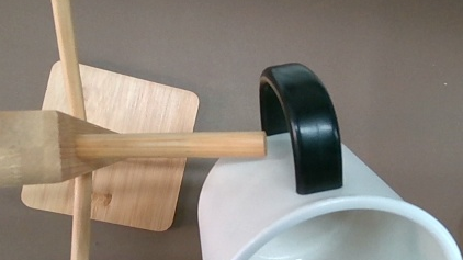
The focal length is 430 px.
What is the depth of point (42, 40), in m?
0.45
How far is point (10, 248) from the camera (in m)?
0.45
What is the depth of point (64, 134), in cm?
15.2
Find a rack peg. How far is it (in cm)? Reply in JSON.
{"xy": [171, 146], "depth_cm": 16.3}
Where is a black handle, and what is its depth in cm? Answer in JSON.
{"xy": [308, 130], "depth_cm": 13.6}
